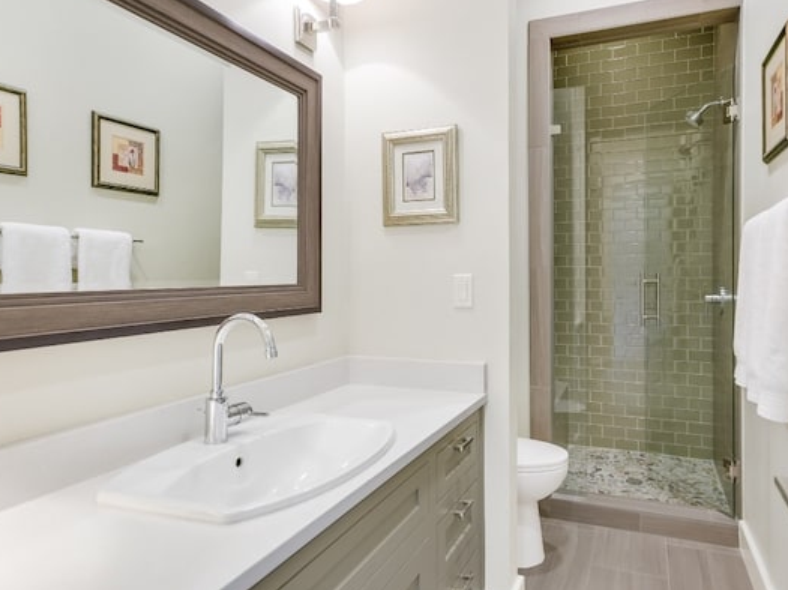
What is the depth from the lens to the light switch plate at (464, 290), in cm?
170.8
